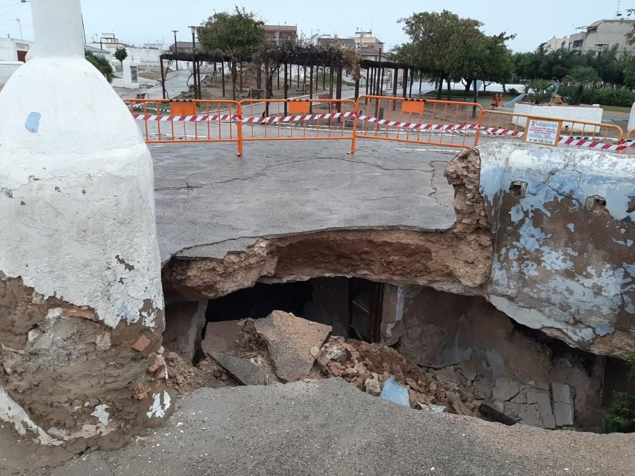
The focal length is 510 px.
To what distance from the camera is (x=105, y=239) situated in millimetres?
2844

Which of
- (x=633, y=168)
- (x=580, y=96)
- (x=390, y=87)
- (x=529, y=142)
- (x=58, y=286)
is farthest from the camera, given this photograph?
(x=390, y=87)

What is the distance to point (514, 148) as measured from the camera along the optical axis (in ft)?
18.0

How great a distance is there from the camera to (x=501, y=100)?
34.3 meters

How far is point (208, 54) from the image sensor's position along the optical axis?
2239 cm

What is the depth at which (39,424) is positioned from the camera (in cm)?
306

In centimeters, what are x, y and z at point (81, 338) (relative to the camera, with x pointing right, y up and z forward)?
(-138, -59, 296)

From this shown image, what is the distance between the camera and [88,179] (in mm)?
2699

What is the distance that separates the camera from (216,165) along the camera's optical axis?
343 inches

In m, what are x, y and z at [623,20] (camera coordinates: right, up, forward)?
(33.61, 23.91, 55.69)

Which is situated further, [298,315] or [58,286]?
[298,315]

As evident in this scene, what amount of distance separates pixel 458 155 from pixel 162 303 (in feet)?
12.0

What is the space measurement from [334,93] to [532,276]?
3290 centimetres

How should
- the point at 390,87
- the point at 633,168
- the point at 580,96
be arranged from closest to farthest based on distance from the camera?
the point at 633,168, the point at 580,96, the point at 390,87

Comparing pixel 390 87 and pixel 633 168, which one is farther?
pixel 390 87

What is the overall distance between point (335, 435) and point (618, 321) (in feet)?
12.7

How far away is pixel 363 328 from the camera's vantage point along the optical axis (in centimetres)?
788

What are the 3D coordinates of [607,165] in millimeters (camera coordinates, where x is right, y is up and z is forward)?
(2879, 720, 5027)

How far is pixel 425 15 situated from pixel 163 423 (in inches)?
1147

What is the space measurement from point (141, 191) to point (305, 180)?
5.01 m

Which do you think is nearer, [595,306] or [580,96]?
[595,306]

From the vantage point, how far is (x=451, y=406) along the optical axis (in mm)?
6184

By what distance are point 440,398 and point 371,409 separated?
298 cm
